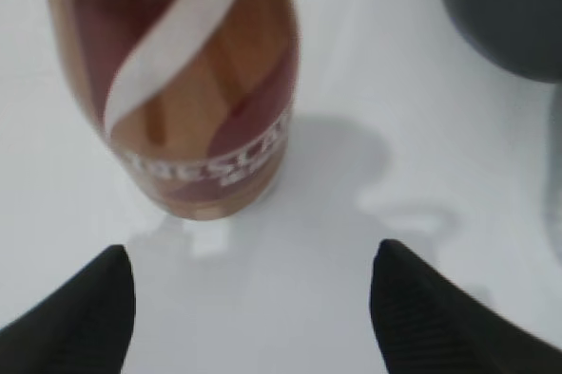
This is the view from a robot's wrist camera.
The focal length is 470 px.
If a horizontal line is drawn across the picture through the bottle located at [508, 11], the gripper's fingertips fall below it.
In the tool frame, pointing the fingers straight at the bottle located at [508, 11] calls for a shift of 94 millimeters to the right and 59 millimeters up.
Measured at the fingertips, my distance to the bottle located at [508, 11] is 137 millimeters.
